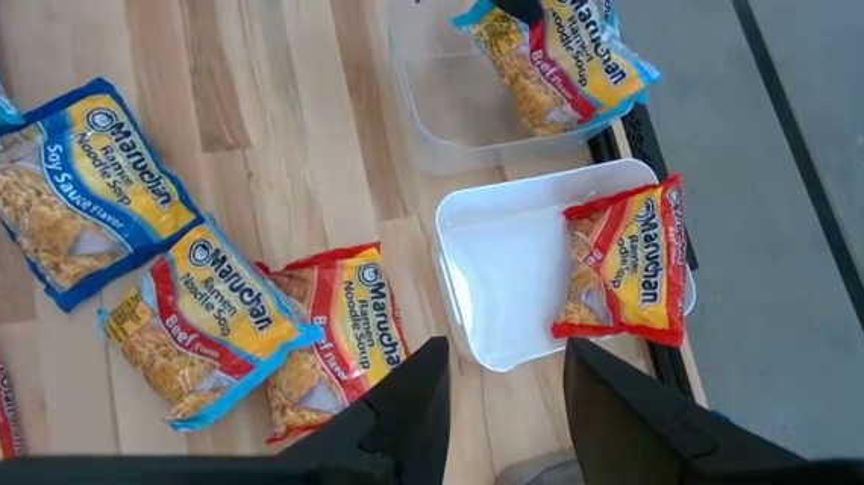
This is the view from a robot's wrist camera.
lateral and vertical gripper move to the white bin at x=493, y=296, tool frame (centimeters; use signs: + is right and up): [1.7, -11.6]
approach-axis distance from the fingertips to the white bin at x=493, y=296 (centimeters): 30.8
